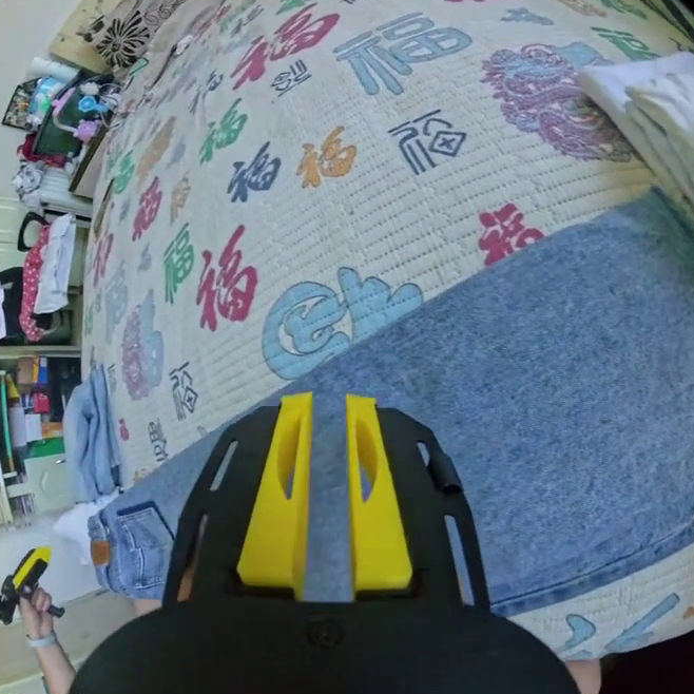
<question>Determine whether point (x=286, y=268) is located at a distance greater than 7 inches from the camera. (yes/no)</question>
<answer>Yes</answer>
<question>Estimate the distance from the camera to point (x=590, y=326).</question>
<answer>5.9 inches</answer>
<question>Determine whether point (x=502, y=465) or point (x=390, y=153) is closer to the camera.</question>
<answer>Point (x=502, y=465)</answer>
<question>what is distance of point (x=559, y=203) to the camera</question>
<answer>6.6 inches</answer>
<question>Pick the nearer of point (x=584, y=489) and point (x=162, y=505).</question>
<answer>Point (x=584, y=489)</answer>
<question>Next, the distance between point (x=390, y=153) and point (x=286, y=268).</question>
<answer>5.5 inches</answer>
<question>how far is it point (x=162, y=505) to point (x=559, y=203)</question>
<answer>23.0 inches</answer>
